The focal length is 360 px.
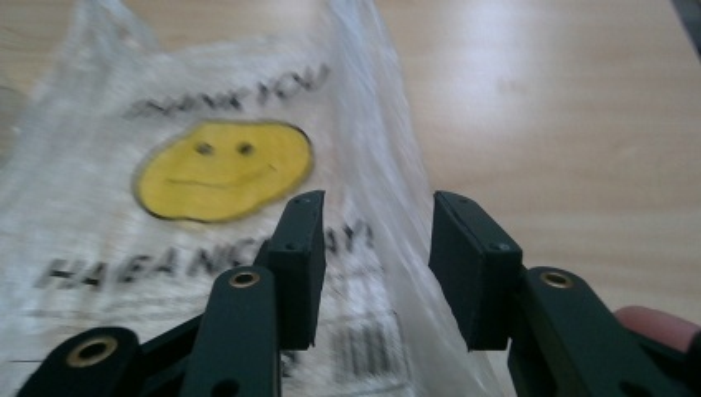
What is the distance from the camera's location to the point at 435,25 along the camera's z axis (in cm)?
26.7

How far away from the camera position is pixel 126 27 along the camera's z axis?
312 millimetres

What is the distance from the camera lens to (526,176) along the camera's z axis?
0.580 ft

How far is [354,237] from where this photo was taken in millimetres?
166

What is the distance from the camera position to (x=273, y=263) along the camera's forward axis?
0.07 m

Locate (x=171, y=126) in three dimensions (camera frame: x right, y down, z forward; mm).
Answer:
(-113, -45, 226)

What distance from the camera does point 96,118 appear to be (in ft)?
0.78

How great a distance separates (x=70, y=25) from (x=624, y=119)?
43.9cm

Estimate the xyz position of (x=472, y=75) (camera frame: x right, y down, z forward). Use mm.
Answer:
(78, -78, 227)

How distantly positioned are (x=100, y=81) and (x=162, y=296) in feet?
0.65

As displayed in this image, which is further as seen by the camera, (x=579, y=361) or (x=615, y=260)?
(x=615, y=260)

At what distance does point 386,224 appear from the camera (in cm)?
16.8

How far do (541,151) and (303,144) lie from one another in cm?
12.7

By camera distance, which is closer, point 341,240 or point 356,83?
point 341,240

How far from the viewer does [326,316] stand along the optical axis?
0.14 meters

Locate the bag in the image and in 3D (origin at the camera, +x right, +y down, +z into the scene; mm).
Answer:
(215, 174), at (-74, -13, 197)

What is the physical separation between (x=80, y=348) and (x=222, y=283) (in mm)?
23

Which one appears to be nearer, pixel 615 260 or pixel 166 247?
pixel 615 260
